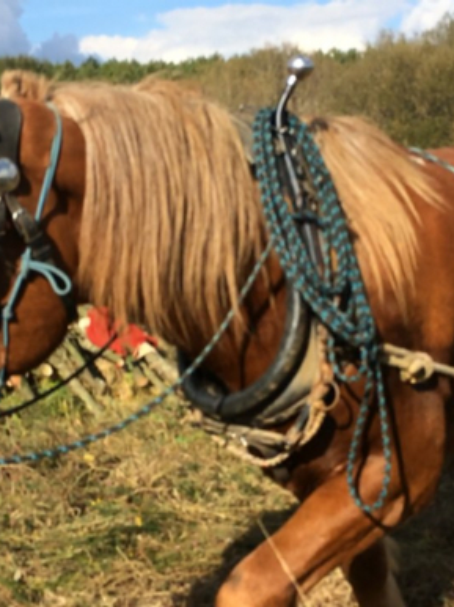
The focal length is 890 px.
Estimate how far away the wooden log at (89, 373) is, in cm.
562.5
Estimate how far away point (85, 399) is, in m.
5.402
